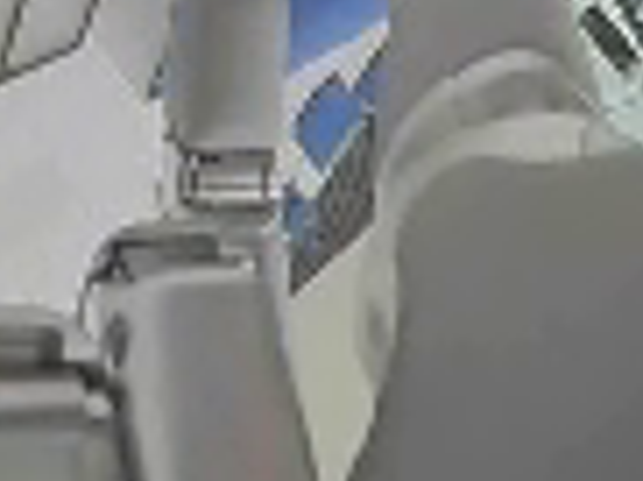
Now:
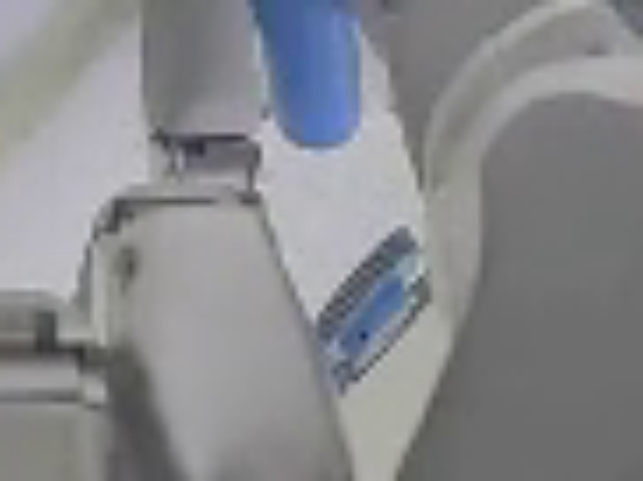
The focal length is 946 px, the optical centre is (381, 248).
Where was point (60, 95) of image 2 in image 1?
out of view
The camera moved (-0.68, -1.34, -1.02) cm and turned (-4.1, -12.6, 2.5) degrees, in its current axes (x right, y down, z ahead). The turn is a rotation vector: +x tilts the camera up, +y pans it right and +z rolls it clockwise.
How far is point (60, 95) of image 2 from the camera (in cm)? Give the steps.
Match in image 1: out of view, so can't triangulate
Depth by eye ≈ 12.7 cm
